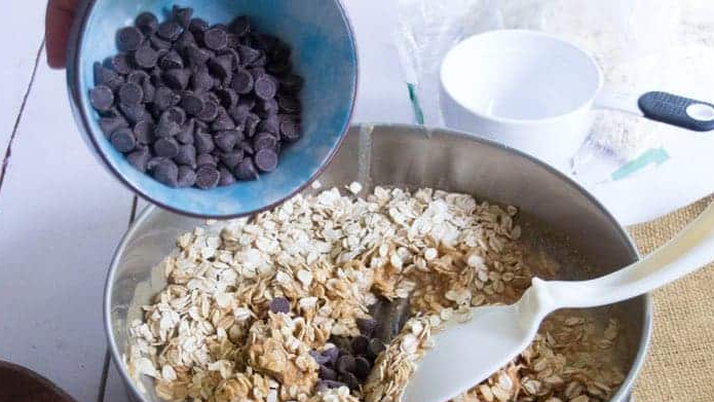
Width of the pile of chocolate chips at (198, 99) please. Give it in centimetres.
I'd estimate 9.8 centimetres.
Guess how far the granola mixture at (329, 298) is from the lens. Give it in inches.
It's roughly 29.0 inches from the lens.
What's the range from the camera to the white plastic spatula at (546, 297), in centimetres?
I'd say 67.6 centimetres.
